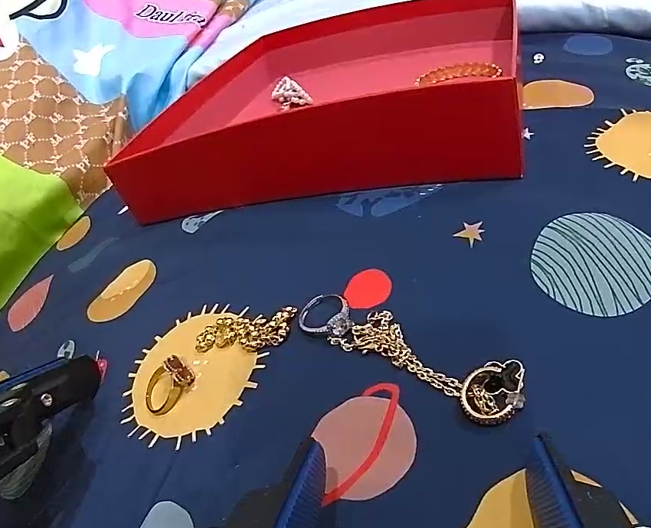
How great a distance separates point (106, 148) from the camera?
43.9cm

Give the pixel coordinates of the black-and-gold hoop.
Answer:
(492, 391)

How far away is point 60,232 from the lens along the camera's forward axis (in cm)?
38.9

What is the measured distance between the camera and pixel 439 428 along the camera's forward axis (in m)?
0.13

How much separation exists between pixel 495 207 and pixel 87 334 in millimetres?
214

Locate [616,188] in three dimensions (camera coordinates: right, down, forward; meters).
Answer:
(0.122, -0.037, 0.175)

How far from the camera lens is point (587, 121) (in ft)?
0.73

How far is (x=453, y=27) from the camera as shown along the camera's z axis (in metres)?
0.37

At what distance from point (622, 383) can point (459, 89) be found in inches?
5.04

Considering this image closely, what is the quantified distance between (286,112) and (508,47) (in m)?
0.24

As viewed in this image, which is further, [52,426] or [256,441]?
[52,426]

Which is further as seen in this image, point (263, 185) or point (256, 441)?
point (263, 185)

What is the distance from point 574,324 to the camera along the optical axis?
136 millimetres

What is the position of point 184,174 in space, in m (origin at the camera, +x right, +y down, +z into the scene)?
(-0.080, -0.051, 0.256)

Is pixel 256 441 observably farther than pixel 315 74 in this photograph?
No

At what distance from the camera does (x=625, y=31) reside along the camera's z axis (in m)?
0.31

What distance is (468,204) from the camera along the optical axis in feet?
0.64

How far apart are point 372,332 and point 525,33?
1.091ft
